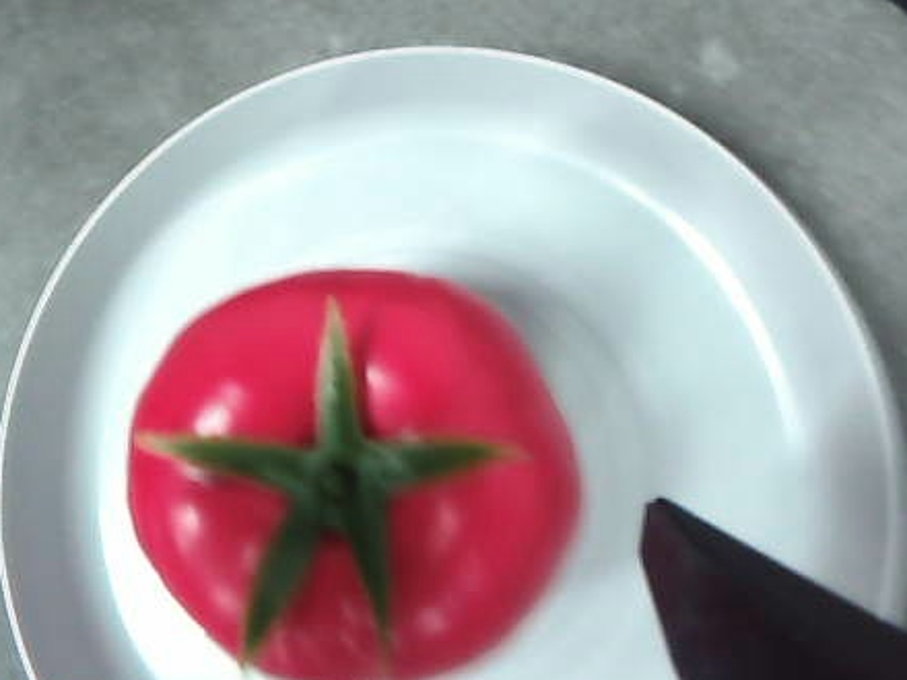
If arms enter from the left and right edges of the photo and the nearer arm always does the grasp, should the left arm take the plate seen at x=703, y=351? no
To slide the plate seen at x=703, y=351 to the horizontal centre of the photo, which way should it move, left or right? left
